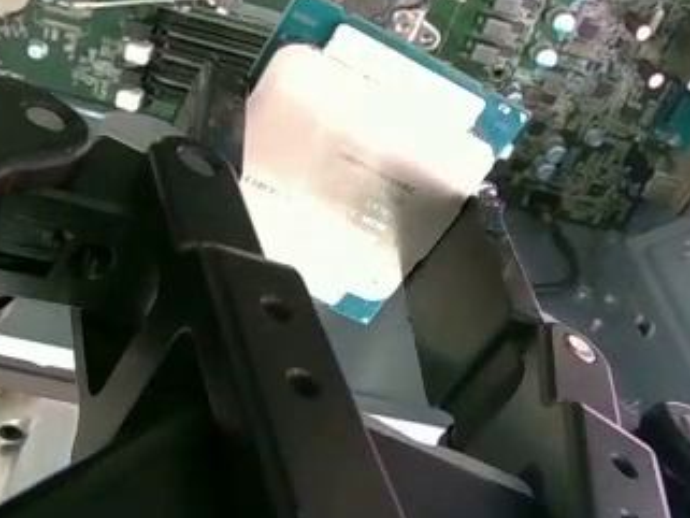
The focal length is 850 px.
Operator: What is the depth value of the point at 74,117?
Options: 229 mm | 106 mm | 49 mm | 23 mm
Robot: 106 mm
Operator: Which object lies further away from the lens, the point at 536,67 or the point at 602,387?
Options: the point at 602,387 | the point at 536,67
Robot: the point at 536,67
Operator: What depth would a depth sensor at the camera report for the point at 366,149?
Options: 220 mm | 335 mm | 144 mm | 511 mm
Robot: 144 mm
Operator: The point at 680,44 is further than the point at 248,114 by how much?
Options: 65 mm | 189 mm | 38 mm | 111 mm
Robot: 189 mm
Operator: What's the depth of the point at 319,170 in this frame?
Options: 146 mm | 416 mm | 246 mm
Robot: 146 mm
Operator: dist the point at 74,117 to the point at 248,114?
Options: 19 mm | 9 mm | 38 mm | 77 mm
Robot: 38 mm
